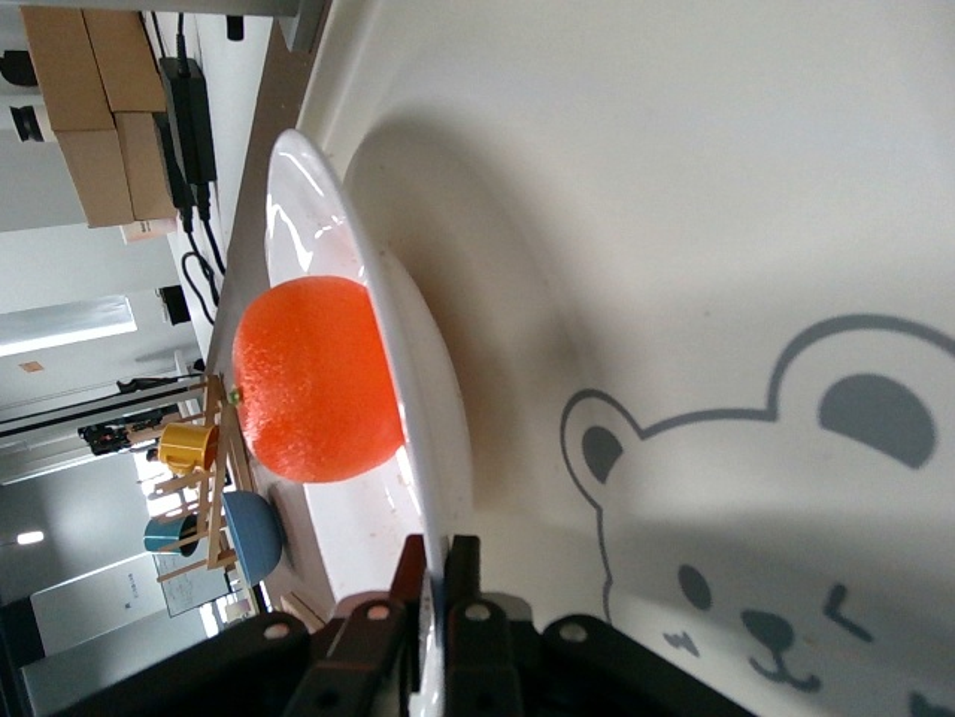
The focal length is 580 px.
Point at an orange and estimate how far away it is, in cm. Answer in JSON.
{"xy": [320, 421], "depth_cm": 18.2}
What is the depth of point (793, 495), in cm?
10.9
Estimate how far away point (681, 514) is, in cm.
13.6
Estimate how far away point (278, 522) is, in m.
0.79
